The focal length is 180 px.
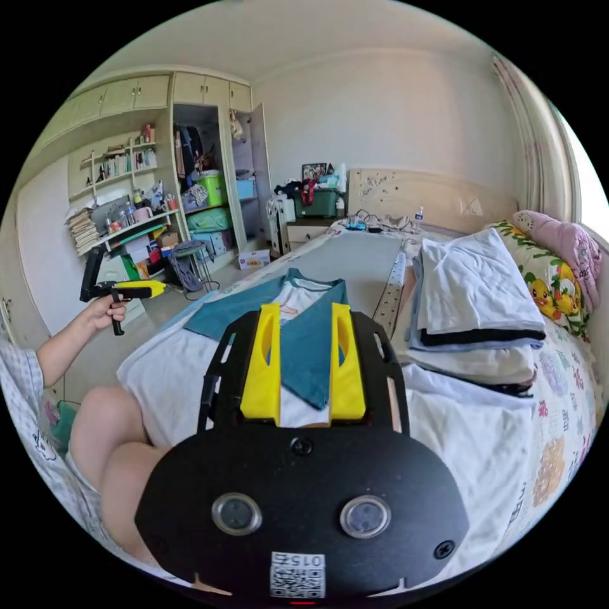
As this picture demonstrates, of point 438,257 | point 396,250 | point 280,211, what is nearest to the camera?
point 438,257

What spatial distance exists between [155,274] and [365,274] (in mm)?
3109

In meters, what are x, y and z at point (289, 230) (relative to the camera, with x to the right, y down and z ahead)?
(-0.229, -1.118, 2.295)

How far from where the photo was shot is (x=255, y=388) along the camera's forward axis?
68 millimetres

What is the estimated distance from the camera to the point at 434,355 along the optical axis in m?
0.326

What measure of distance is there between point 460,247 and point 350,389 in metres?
0.643

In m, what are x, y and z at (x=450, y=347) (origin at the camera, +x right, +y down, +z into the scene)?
(0.310, 0.075, 0.307)

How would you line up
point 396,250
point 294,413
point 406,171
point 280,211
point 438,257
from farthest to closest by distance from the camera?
point 280,211
point 406,171
point 396,250
point 438,257
point 294,413

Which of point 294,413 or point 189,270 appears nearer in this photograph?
point 294,413

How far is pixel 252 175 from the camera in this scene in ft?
8.619

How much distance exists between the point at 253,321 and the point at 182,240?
2883 millimetres

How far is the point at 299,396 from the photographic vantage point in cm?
34.6

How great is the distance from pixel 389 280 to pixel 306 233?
1.725 m

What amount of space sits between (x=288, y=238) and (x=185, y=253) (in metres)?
1.417

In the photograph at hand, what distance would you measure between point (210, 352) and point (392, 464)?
502 millimetres

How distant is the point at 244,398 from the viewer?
0.210 ft

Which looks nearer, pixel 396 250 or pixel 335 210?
pixel 396 250

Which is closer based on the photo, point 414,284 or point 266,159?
point 414,284

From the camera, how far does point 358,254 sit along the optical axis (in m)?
1.089

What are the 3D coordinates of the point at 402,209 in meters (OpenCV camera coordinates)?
(1.254, -1.342, 1.921)

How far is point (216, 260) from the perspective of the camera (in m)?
2.664

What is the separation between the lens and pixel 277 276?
2.850 feet

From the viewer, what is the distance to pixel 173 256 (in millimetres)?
1726
